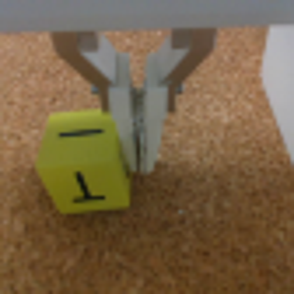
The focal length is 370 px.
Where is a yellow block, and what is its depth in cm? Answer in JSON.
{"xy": [78, 162], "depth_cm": 14.4}
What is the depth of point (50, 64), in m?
0.258
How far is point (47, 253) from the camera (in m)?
0.161
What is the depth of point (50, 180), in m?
0.150
